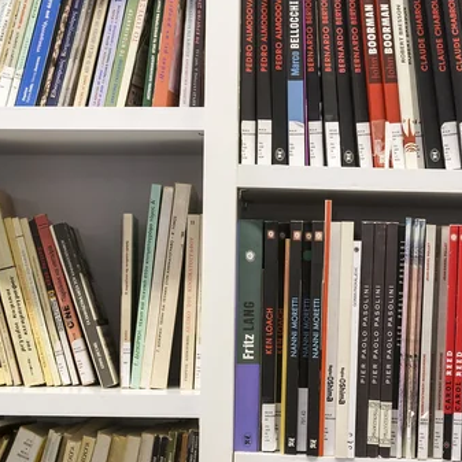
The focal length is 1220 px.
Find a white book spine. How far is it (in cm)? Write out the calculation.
Position in the image: (333, 344)
Opposite edges: (328, 454), (336, 224)
Size in pixels = sqrt((336 - 328)^2 + (454 - 224)^2) = 230 px
Actual size ≈ 22.5 cm
Distance from the camera = focal length * actual size / size in pixels = 1220 * 22.5 / 230 = 119.3 cm
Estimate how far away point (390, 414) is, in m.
1.188
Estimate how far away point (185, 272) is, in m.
1.239
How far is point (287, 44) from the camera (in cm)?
119.9
